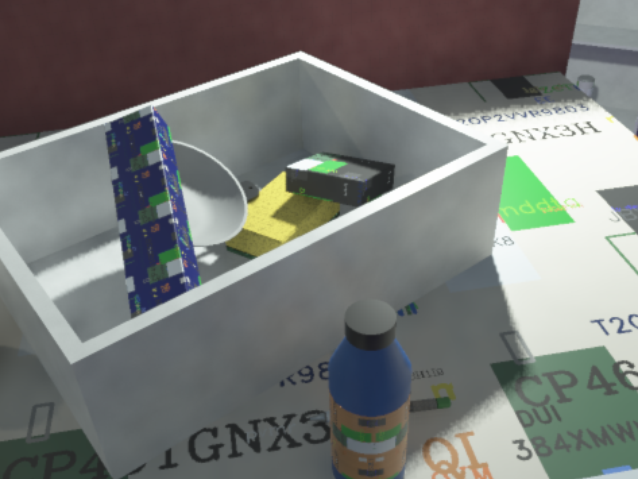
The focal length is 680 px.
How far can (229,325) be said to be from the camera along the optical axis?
0.474 meters

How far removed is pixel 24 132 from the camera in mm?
909

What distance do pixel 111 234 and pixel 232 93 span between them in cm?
20.0

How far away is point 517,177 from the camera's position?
776 millimetres

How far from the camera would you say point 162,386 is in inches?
18.06

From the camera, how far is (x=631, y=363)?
1.791ft

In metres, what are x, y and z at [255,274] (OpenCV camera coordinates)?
(-0.044, 0.024, 0.466)

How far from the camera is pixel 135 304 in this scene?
49.7 centimetres

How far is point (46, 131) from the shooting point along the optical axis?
2.996ft

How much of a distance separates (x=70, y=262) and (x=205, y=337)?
273mm

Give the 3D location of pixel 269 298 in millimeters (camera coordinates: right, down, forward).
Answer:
(-36, 43, 487)

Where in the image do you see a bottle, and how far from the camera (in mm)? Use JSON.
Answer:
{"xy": [368, 402], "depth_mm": 398}

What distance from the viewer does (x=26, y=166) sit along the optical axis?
2.057 feet

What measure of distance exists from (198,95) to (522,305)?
1.270 ft

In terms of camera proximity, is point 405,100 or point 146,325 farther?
point 405,100

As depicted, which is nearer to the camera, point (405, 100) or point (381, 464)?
point (381, 464)

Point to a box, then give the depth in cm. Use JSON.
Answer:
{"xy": [150, 211], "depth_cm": 53.3}

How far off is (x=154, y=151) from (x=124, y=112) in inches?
5.49
